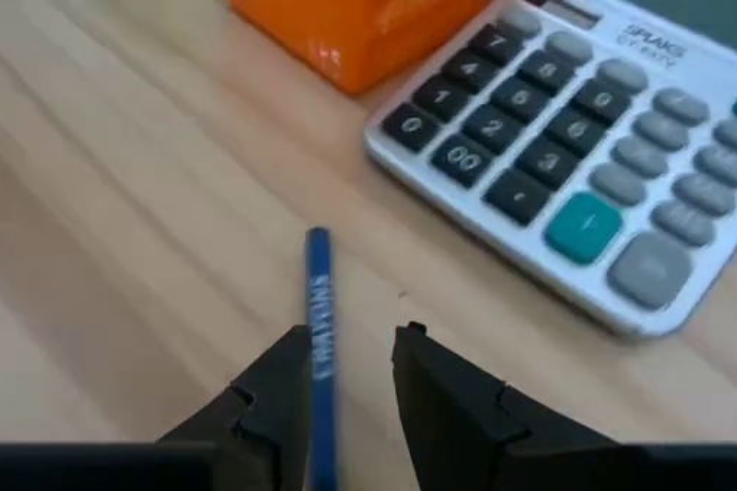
(1) Am I supposed to move up or down in my camera frame to point at the orange bin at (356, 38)?
Solution: up
(2) After going 5.6 inches forward, am I still short of the orange bin? Return a boolean.
Solution: false
